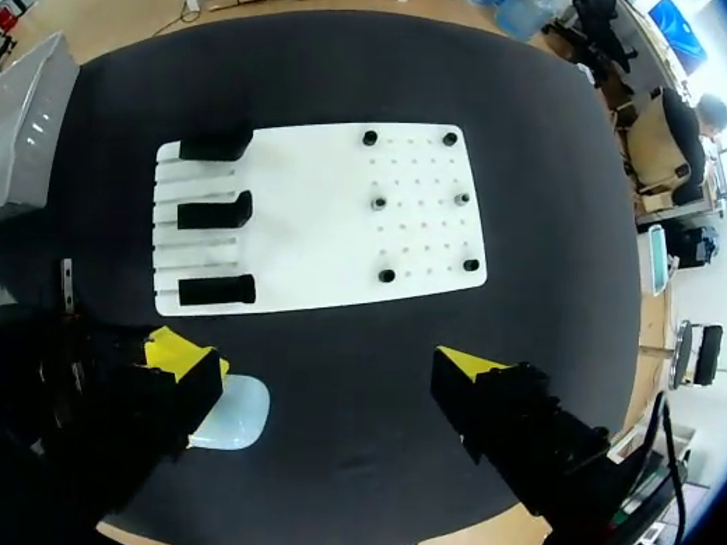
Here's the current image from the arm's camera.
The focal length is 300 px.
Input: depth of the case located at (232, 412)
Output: about 10.6 cm
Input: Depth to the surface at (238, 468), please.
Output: about 22.0 cm
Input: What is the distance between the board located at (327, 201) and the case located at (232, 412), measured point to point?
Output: about 17.8 cm
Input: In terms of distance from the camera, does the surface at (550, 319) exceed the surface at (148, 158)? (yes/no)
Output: yes
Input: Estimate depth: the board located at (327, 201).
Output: about 23.6 cm
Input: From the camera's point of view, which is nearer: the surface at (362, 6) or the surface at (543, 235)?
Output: the surface at (543, 235)
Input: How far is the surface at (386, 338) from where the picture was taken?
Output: about 24.8 cm
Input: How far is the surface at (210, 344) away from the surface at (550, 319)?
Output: about 34.3 cm
